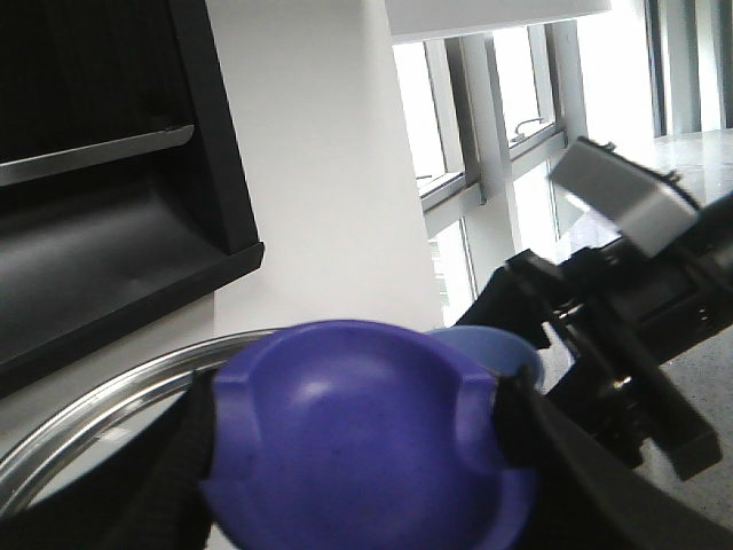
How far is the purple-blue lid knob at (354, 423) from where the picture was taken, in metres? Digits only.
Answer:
0.114
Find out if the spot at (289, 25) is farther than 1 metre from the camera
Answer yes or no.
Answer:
No
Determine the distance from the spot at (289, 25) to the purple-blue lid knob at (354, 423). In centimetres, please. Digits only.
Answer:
54.1
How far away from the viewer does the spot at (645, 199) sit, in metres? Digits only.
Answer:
0.226
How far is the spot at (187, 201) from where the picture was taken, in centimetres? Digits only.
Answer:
45.2
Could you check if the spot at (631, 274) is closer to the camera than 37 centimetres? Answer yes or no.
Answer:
Yes
